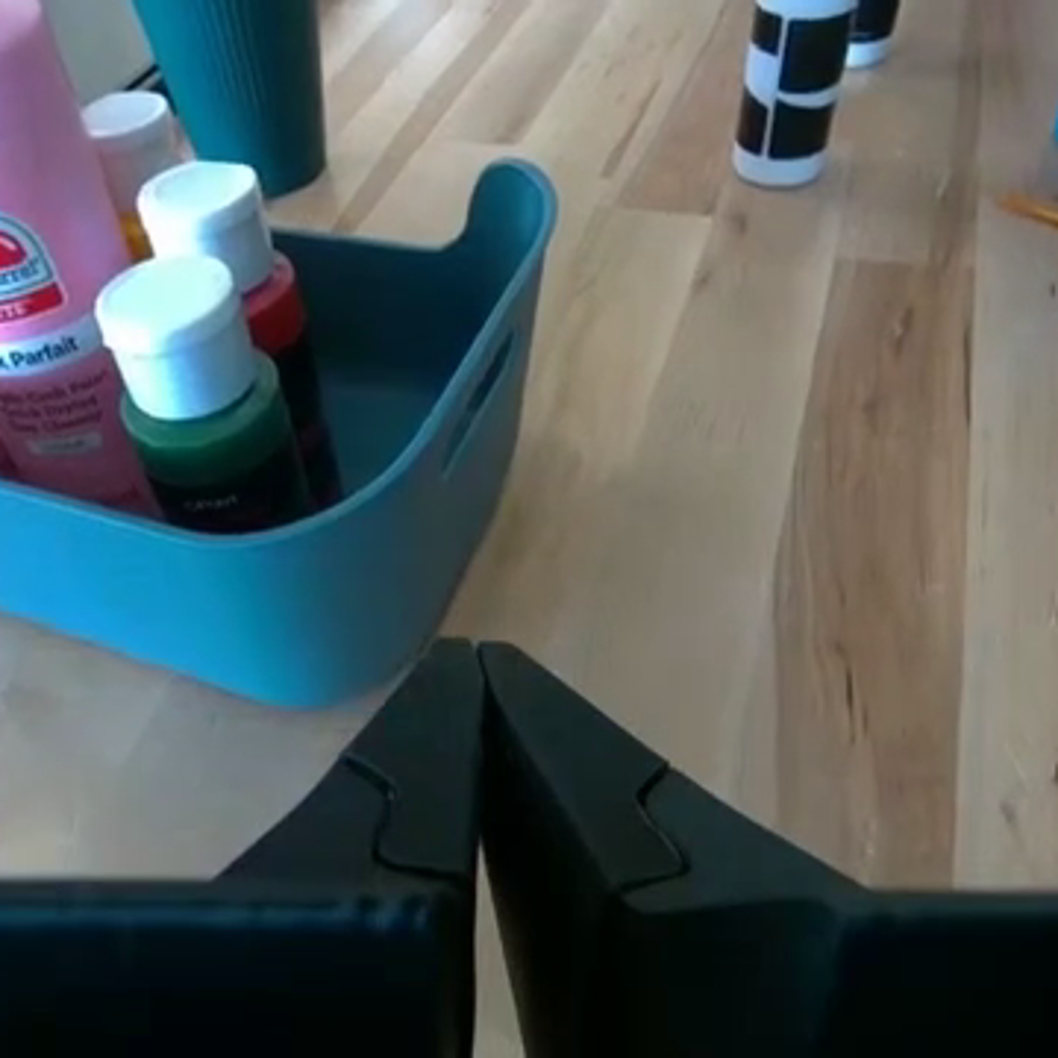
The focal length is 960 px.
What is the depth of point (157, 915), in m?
0.035
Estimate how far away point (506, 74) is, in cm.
46.4
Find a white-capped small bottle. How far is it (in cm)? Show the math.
Position in the image: (204, 409)
Opposite edges: (126, 418), (279, 375)
Size in pixels = sqrt((279 - 126)^2 + (418 - 375)^2) = 159 px
Real size: about 3.2 cm
Distance = focal length * real size / size in pixels = 960 * 3.2 / 159 = 19.3 cm
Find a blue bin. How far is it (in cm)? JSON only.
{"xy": [289, 615], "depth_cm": 18.9}
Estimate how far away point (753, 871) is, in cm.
5.9
